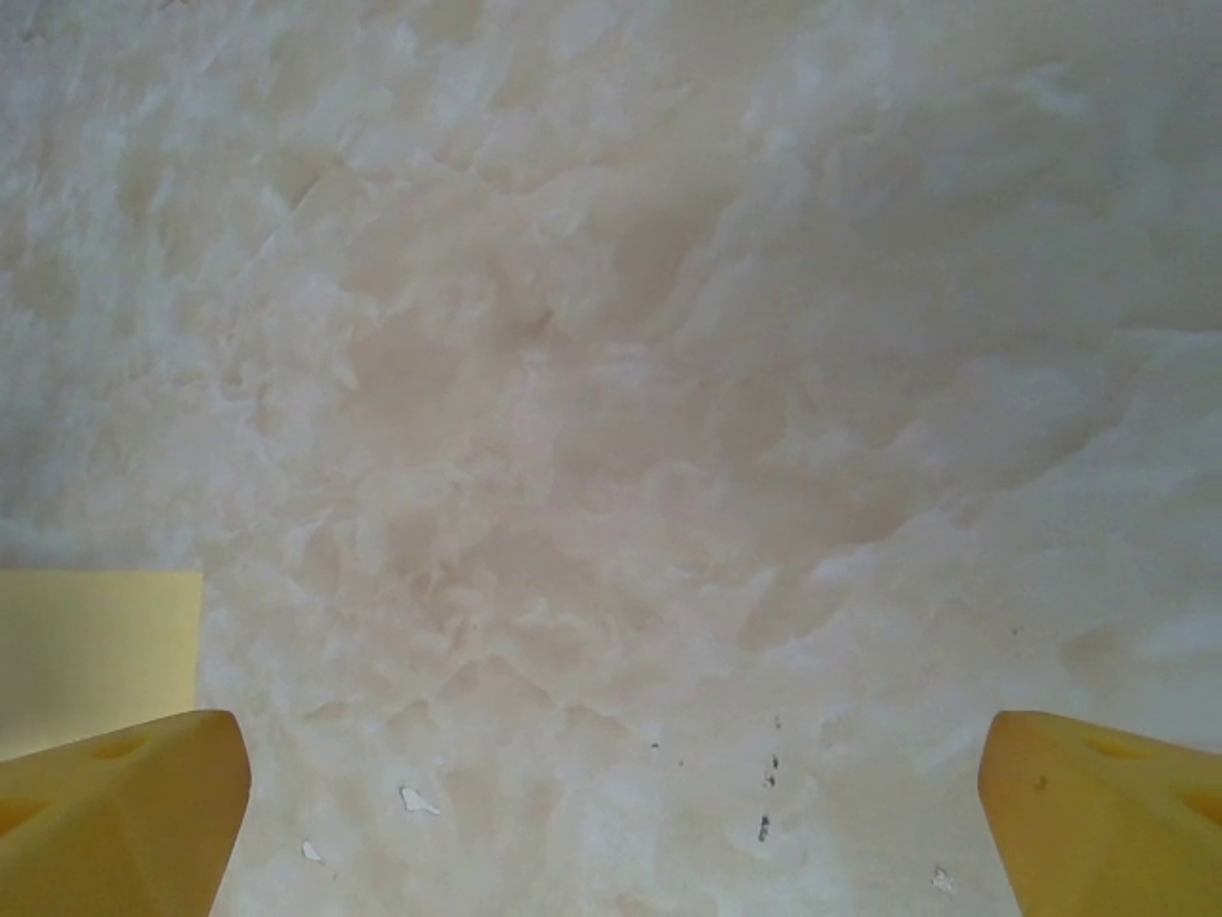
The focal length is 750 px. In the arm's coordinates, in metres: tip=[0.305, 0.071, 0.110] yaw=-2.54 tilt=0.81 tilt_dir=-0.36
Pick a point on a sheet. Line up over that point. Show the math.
Sheet: at (96, 650)
Spot straight below the gripper: (829, 681)
Offset right in the image ≈ -0.327 m
Offset up in the image ≈ -0.001 m
Image right, in the arm's axes = (cos(yaw), sin(yaw)) = (cos(-2.54), sin(-2.54)) = (-0.824, -0.566)
Image up, in the arm's axes = (-sin(yaw), cos(yaw)) = (0.566, -0.824)
Move = offset right · image right + offset up · image up = -0.327 · (-0.824, -0.566) + (-0.001) · (0.566, -0.824) = (0.269, 0.186) m
New position = tip + move = (0.305, 0.071) + (0.269, 0.186) = (0.574, 0.257) m
Length of the move = √(0.269² + 0.186²) = 0.327 m
Lined up before the move (within 0.02 m)? 0.327 ≥ 0.02, so no
